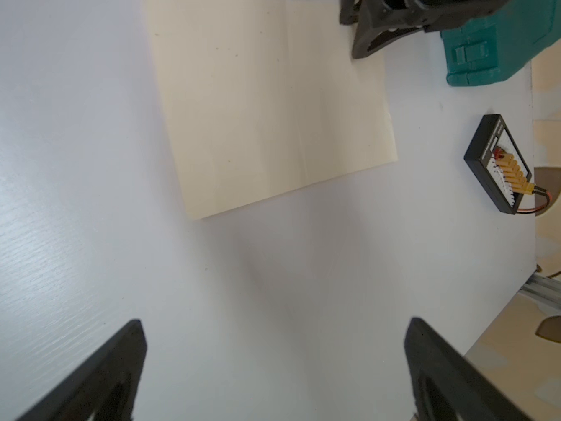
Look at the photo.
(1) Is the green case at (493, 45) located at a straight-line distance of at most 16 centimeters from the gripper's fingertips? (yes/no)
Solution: No
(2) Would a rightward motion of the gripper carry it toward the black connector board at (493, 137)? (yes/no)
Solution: Yes
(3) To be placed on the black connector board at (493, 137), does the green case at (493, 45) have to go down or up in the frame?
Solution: down
